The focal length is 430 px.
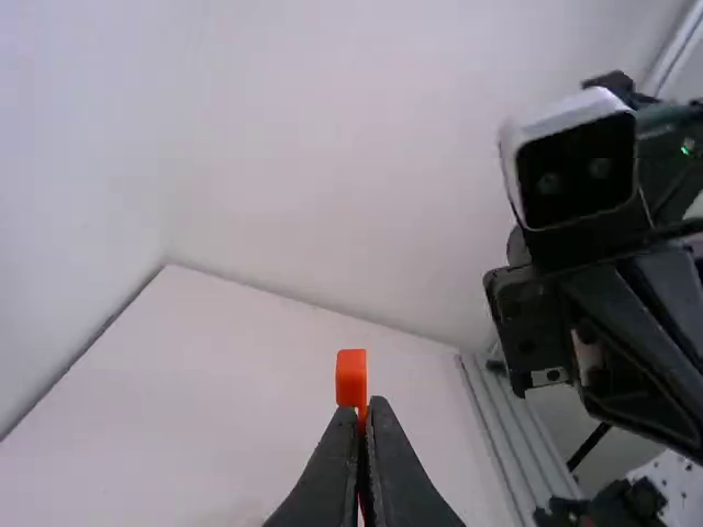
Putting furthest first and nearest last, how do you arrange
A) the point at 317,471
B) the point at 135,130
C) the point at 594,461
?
the point at 594,461, the point at 135,130, the point at 317,471

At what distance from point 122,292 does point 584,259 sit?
0.771m

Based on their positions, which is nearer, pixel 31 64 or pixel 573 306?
pixel 573 306

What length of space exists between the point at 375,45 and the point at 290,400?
2.072 feet

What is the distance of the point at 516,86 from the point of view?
2.609 ft

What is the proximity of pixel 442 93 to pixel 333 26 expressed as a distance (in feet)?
0.751

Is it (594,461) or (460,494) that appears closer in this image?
(460,494)

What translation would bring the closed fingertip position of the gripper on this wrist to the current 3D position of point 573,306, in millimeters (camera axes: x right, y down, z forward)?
(81, -19, 69)

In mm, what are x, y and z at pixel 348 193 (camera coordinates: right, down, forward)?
(-25, -151, 879)

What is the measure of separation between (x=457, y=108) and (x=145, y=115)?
54.0 cm

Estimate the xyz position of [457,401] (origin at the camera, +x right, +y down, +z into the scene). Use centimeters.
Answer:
(18.9, 26.3, 84.1)

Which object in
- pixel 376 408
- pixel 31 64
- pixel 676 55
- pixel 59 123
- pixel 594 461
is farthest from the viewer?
pixel 594 461

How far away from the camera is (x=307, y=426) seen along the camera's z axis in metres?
0.652

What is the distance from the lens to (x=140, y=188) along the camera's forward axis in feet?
2.280

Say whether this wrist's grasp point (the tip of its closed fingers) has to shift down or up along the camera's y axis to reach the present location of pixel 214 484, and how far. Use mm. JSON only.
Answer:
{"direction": "down", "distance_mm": 230}

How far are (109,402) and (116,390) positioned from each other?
2.3 cm

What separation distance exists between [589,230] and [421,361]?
0.771 m

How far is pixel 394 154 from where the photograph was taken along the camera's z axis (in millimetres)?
846

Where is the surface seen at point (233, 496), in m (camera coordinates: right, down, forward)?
(-0.154, 0.277, 0.513)

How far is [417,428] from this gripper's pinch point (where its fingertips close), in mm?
687

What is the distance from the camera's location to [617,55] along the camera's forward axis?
775 mm

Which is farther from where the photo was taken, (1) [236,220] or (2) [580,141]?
(1) [236,220]

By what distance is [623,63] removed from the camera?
2.557ft

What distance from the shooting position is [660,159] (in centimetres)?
23.3

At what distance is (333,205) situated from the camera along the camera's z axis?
889mm

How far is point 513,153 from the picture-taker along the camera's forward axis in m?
0.151

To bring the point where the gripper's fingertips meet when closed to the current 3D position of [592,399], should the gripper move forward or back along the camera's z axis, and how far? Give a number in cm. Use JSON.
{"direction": "forward", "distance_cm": 7.6}
